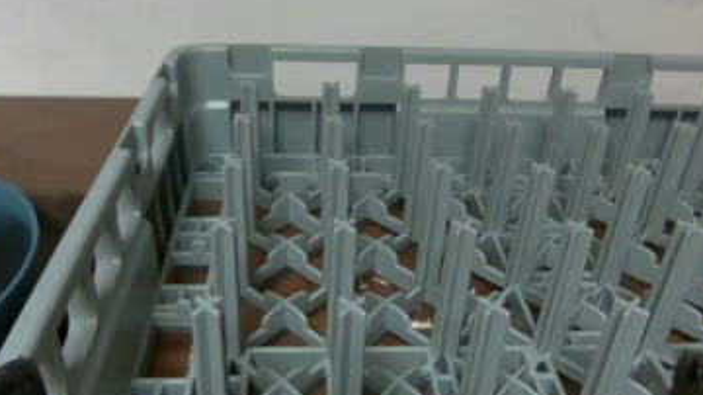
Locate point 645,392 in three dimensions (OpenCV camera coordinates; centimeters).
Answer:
(13.7, 9.1, 29.8)

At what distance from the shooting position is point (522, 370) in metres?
0.311

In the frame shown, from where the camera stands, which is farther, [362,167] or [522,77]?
[522,77]

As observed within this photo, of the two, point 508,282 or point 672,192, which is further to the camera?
point 672,192

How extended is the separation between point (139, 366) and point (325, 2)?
1.273 ft

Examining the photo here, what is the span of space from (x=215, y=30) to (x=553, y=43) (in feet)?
1.065

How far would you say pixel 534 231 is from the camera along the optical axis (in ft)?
1.171

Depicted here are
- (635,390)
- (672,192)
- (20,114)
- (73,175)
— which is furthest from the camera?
(20,114)

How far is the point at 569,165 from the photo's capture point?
1.526ft

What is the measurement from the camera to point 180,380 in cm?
29.2

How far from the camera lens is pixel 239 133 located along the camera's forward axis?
0.400m

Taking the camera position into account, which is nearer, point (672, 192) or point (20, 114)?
point (672, 192)

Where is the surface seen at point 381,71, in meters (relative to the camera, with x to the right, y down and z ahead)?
(0.022, -0.091, 0.454)

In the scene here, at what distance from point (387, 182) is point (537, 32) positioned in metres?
0.256

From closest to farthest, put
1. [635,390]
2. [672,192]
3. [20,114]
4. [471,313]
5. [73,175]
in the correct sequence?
1. [635,390]
2. [471,313]
3. [672,192]
4. [73,175]
5. [20,114]

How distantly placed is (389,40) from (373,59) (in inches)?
6.42

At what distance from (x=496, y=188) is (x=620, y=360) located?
0.180 m

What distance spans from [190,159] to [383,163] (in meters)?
0.140

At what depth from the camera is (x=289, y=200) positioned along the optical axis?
1.375ft

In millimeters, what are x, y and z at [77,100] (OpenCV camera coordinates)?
(-259, -92, 592)

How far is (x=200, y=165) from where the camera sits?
45.0cm

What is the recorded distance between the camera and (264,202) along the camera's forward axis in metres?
0.429

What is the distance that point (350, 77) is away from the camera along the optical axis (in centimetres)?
49.2
